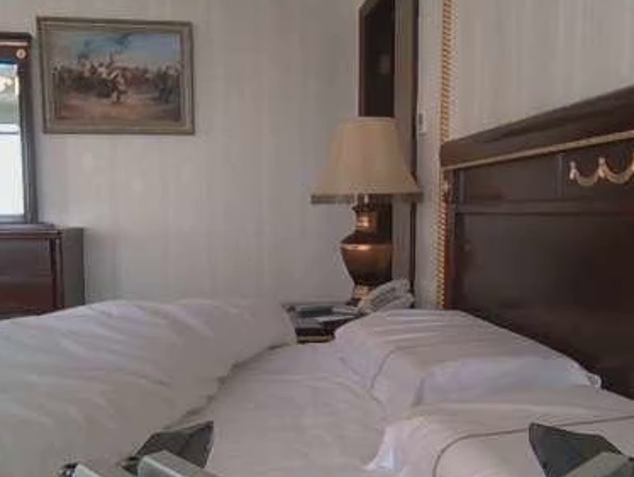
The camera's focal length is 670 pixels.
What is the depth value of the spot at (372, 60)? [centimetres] 366.9
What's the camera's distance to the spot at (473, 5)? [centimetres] 207.4
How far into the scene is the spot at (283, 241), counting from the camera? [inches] 150.3
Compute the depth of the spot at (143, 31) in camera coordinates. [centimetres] 366.9
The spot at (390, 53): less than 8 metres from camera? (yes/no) yes
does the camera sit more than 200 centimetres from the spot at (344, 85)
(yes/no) yes
